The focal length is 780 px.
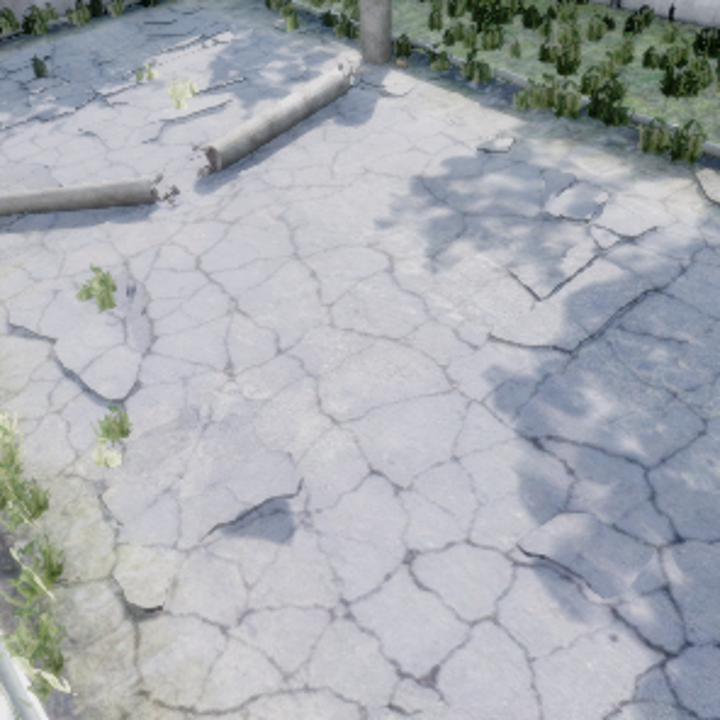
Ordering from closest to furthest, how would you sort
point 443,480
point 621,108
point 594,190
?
point 443,480 < point 594,190 < point 621,108

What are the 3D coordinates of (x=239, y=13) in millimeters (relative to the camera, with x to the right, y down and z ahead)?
(-2539, -7353, 15344)

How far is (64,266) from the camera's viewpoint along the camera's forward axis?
8485mm

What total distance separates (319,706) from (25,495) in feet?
8.37

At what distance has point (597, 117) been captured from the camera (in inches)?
420

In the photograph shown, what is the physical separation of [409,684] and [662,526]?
82.2 inches

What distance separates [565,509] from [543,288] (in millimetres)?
2553

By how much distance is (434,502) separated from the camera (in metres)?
6.07

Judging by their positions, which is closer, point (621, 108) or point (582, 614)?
point (582, 614)

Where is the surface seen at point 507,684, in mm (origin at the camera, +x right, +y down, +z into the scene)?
(798, 1826, 5119)

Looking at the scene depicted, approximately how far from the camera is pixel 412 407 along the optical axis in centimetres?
677

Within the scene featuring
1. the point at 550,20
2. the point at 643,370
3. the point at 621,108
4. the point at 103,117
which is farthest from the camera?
the point at 550,20

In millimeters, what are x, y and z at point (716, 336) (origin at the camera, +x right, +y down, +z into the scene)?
(3016, -283, 7341)

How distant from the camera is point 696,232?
8547mm

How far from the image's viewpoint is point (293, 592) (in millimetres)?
5534

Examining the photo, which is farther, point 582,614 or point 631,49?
point 631,49

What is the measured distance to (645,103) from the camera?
1094 centimetres

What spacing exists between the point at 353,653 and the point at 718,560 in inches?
95.0

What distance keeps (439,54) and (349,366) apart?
717 cm

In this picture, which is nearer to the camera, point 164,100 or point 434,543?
point 434,543

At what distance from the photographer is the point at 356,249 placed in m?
8.54

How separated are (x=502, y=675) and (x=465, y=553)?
2.68 feet

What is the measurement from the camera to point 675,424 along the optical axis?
660 centimetres
